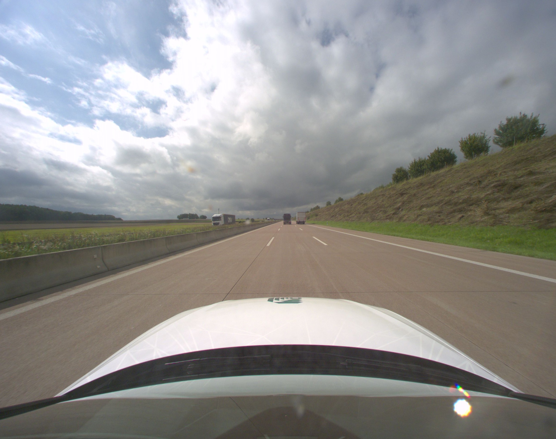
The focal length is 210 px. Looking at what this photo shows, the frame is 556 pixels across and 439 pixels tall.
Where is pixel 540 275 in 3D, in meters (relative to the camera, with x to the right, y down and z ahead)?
(6.47, 1.42, 5.21)

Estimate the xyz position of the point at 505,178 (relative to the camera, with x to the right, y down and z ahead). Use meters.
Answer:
(19.96, -3.56, 18.61)

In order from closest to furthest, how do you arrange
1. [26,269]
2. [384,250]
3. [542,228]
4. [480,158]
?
[26,269] → [384,250] → [542,228] → [480,158]

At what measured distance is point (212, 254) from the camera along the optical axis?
952 centimetres

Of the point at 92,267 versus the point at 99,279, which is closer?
the point at 99,279

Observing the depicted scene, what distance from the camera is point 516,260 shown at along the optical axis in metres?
7.10

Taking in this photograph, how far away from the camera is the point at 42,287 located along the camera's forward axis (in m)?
4.85

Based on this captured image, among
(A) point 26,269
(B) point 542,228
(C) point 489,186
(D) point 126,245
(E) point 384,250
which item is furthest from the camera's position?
(C) point 489,186

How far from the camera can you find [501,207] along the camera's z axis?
50.3 ft

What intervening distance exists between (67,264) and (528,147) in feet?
118

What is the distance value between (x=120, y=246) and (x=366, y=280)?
26.9ft

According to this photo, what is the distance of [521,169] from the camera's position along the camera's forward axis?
18.5 metres

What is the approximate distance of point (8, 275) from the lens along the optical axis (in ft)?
14.4

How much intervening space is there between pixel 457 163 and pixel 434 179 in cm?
377

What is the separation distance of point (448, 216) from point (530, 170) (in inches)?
254

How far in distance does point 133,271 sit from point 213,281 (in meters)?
3.17

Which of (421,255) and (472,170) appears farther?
(472,170)

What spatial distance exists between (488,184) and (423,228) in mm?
7123

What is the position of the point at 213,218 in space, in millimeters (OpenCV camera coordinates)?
(-18790, -18, 57444)

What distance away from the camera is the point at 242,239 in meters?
16.4

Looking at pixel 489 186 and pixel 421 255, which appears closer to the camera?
pixel 421 255

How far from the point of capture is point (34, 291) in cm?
465

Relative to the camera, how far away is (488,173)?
21.7 meters
